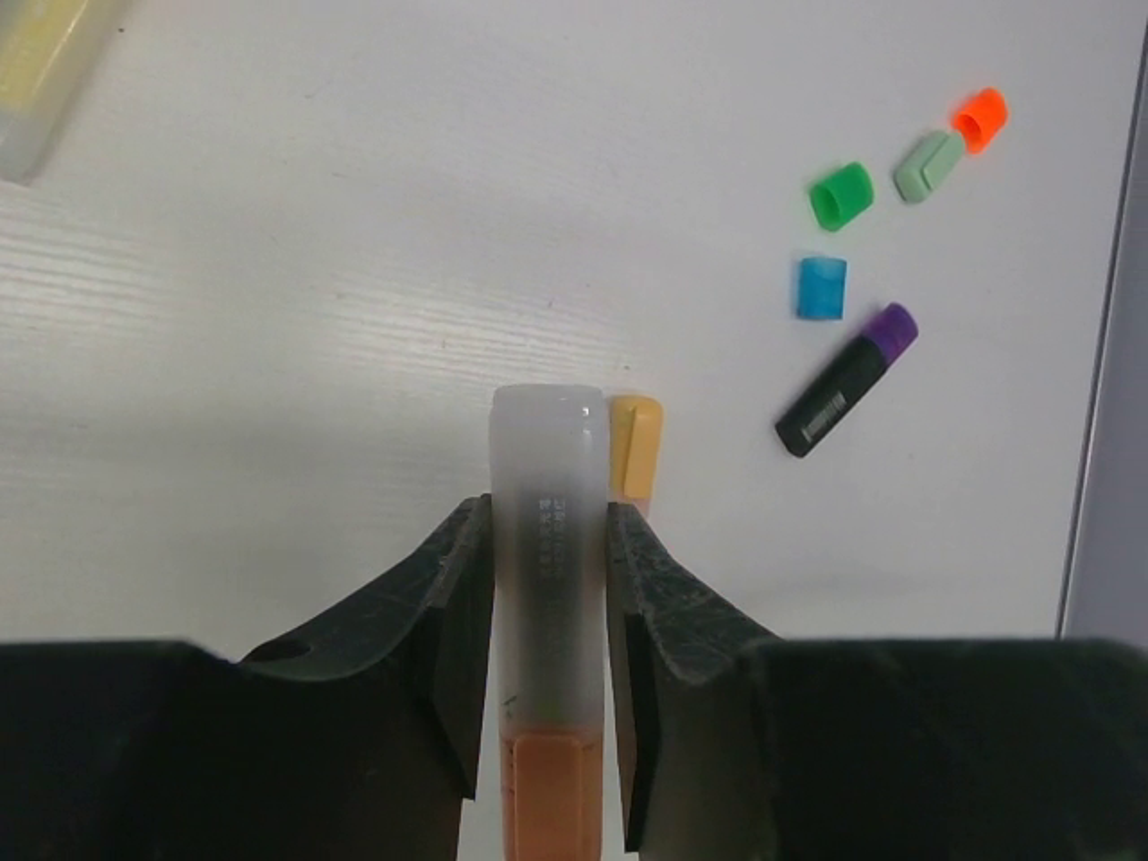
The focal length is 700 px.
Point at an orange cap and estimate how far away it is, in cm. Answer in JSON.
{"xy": [982, 115], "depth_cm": 40.9}
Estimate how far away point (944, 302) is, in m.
0.423
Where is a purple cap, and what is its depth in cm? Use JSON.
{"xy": [890, 330], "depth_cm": 37.9}
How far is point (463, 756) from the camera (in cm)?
10.4
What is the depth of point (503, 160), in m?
0.283
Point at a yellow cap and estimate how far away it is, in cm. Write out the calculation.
Pixel: (635, 417)
Edge pixels: (637, 397), (637, 499)
Size in pixels = 499 - 397 = 102 px
Physical size ≈ 4.5 cm
Distance = focal length × physical size / size in pixels = 700 × 4.5 / 102 = 30.9 cm
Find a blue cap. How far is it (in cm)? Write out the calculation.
Pixel: (822, 273)
Edge pixels: (820, 317), (823, 256)
Size in pixels = √((823 - 820)² + (317 - 256)²) = 61 px
Physical size ≈ 3.1 cm
Distance = focal length × physical size / size in pixels = 700 × 3.1 / 61 = 35.6 cm
